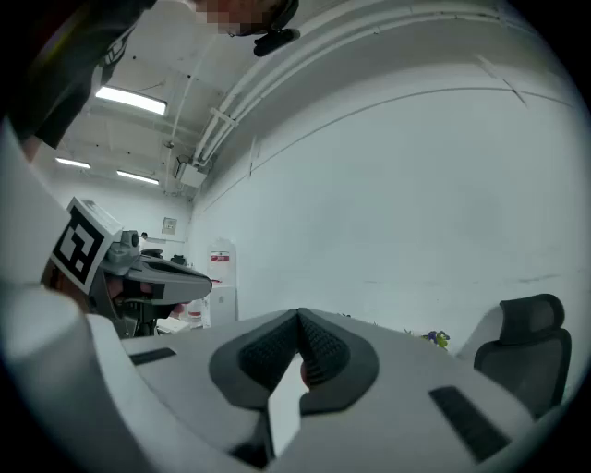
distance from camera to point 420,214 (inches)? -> about 19.3 inches
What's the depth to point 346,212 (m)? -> about 0.731 metres
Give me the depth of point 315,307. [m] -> about 0.767 metres
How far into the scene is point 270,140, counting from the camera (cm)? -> about 141.5 centimetres
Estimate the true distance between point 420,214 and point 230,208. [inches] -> about 78.0 inches
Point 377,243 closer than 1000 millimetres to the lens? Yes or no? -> yes
